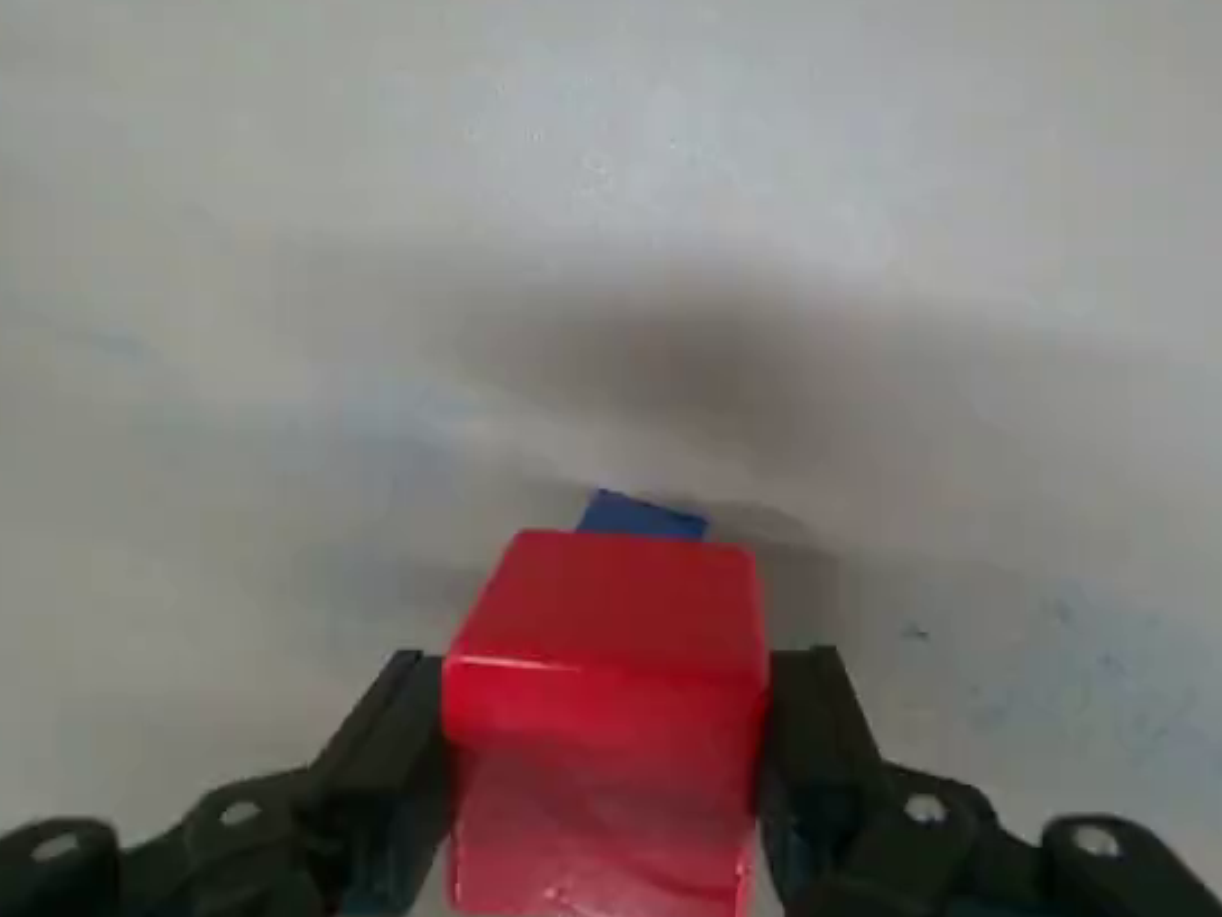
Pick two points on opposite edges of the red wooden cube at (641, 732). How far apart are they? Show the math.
Real span ≈ 4.4 cm
Opposite edges: (441, 713), (758, 744)
Span in pixels = √((758 − 441)² + (744 − 713)²) = 319 px
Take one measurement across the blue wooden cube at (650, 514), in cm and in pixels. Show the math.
Real span ≈ 3.2 cm
Opposite edges: (583, 510), (706, 519)
Span in pixels = √((706 − 583)² + (519 − 510)²) = 123 px
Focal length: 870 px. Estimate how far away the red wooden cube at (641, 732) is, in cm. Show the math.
Distance = focal length × real span / span in pixels = 870 × 4.4 / 319 = 12.0 cm
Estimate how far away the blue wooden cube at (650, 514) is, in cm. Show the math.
Distance = focal length × real span / span in pixels = 870 × 3.2 / 123 = 22.6 cm
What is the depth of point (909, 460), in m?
0.227
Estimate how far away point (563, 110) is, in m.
0.216
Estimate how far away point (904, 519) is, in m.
0.230
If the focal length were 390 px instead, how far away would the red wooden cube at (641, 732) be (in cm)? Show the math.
Distance = focal length × real span / span in pixels = 390 × 4.4 / 319 = 5.4 cm
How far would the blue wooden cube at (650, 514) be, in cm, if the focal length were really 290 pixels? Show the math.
Distance = focal length × real span / span in pixels = 290 × 3.2 / 123 = 7.5 cm
